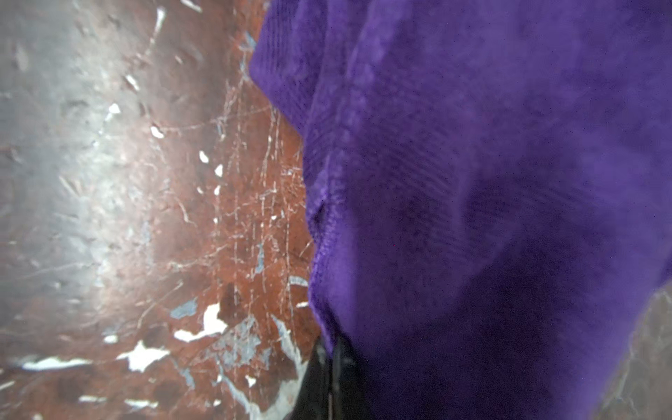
What's the distance from my viewpoint to the point at x=190, y=186? Use m. Leave out the unit.
0.079
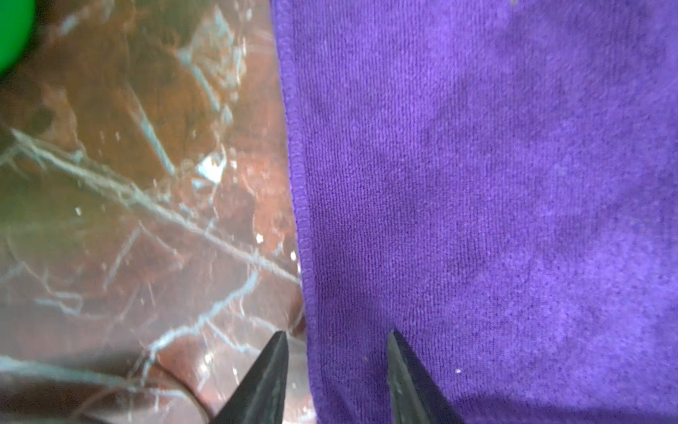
What's the distance from my viewpoint to the point at x=265, y=272? Use m. Leave out the unit.
0.100
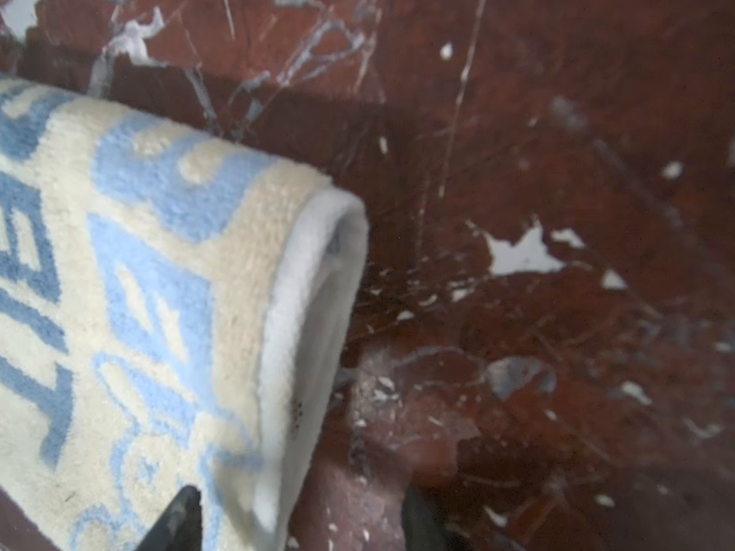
What's the distance from my viewpoint to the point at x=503, y=101? Use m. Leave out the unit.
0.076
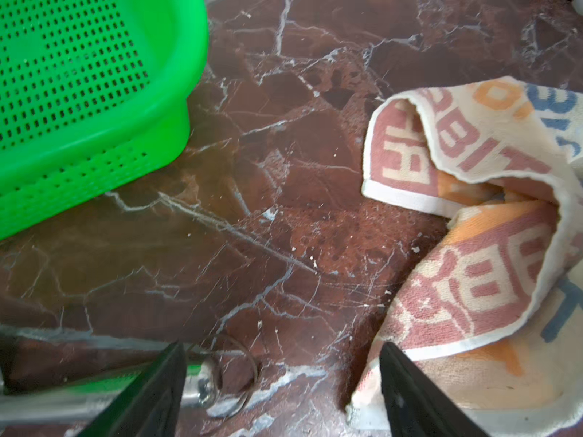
What's the distance from my viewpoint to the point at x=244, y=164? Use m. Leave out the unit.
0.211
